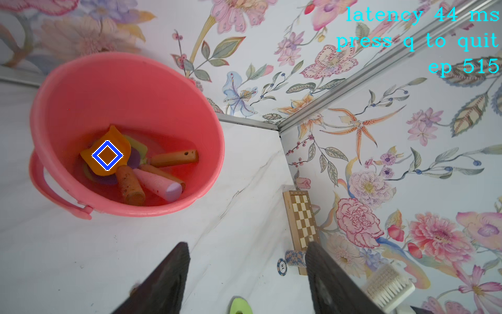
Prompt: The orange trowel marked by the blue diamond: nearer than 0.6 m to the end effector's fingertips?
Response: yes

